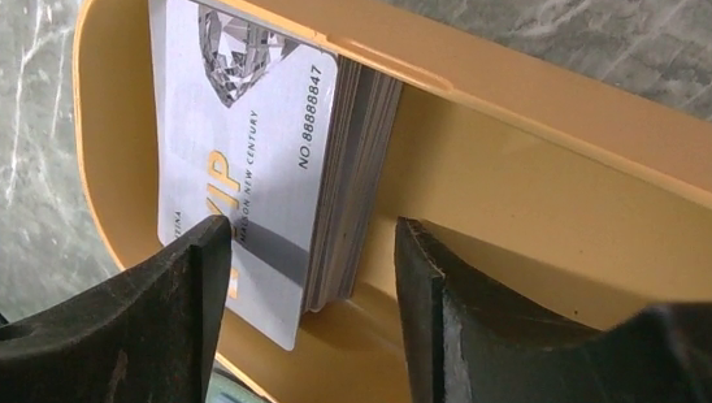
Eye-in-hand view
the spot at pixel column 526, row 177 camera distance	5.2 inches
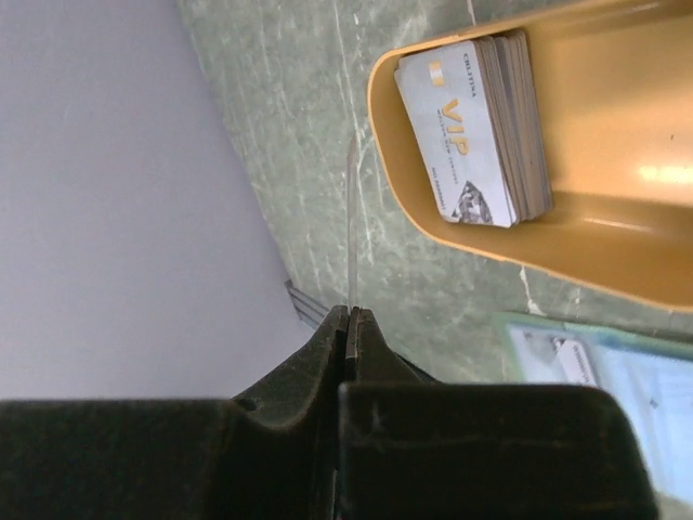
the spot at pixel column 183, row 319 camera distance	27.9 inches
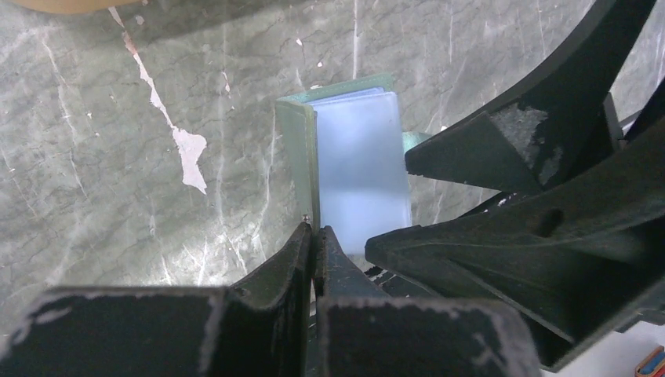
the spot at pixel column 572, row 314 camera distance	4.3 inches
